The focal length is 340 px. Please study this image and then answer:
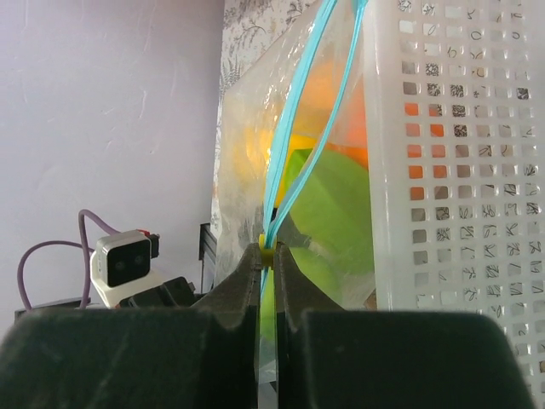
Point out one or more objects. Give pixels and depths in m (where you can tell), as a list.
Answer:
- zipper (283,133)
- mesh basket (460,170)
- small yellow slider (268,250): 0.132 m

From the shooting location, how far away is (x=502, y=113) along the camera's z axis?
6.92 inches

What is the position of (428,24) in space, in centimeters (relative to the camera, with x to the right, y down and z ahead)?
(7.9, -9.3, 16.8)

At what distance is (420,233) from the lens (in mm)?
162

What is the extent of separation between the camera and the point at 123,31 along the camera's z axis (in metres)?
0.62

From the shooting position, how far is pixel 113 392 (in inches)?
1.15

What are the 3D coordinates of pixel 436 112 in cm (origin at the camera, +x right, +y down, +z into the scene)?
(8.2, -4.8, 16.7)

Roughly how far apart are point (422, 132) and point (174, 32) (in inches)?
25.12

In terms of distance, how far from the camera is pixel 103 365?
3.1 centimetres

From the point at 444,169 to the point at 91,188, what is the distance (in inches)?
26.56

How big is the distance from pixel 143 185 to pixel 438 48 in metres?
0.66

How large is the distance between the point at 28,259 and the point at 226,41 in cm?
57.6

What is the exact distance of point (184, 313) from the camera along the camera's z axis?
0.03 m

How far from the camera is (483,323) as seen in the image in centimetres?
3.3

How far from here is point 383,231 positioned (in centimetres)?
16.2

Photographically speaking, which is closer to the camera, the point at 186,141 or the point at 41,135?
the point at 41,135

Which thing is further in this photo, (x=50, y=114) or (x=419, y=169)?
(x=50, y=114)

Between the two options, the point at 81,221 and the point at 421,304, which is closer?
the point at 421,304
